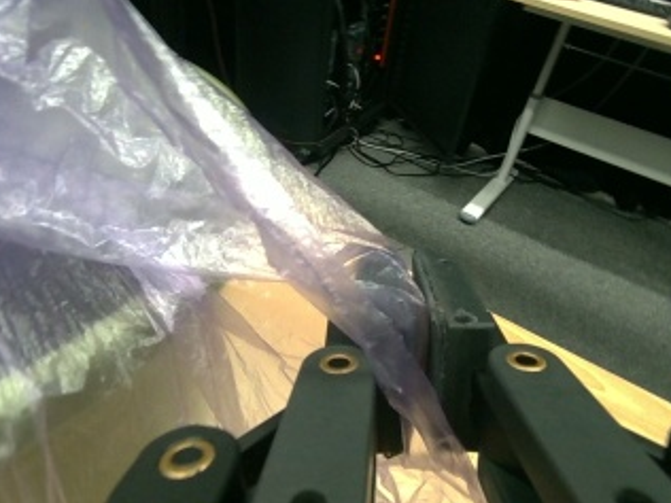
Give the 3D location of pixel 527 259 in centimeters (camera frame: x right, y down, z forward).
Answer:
(64.8, 2.9, 151.8)

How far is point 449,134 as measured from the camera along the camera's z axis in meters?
1.705

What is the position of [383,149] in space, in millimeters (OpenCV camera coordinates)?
(205, -433, 1954)

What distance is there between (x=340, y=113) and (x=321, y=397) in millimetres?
1859

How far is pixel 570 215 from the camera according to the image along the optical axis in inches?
69.24

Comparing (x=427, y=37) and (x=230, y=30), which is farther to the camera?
(x=427, y=37)

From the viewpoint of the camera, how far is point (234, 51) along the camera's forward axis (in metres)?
1.507

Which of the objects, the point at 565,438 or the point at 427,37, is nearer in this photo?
the point at 565,438

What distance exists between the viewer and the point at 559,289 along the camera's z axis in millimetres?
1419

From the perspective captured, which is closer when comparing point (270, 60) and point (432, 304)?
point (432, 304)

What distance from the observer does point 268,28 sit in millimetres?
1443

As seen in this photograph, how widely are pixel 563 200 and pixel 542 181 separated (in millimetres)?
139

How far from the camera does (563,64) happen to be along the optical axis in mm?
1643

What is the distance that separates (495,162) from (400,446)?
199.6 centimetres

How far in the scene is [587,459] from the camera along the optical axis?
4.9 cm

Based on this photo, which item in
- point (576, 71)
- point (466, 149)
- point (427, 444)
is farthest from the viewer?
point (466, 149)

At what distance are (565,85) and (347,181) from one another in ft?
2.967

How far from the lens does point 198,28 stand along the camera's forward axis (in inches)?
55.97

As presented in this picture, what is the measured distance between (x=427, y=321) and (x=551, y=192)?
2024 mm

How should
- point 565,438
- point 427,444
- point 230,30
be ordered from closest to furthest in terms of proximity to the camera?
1. point 565,438
2. point 427,444
3. point 230,30

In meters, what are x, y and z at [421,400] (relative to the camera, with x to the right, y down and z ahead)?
(0.015, 0.025, 0.077)

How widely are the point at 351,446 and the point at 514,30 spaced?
1809 millimetres

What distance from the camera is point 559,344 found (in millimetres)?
1243
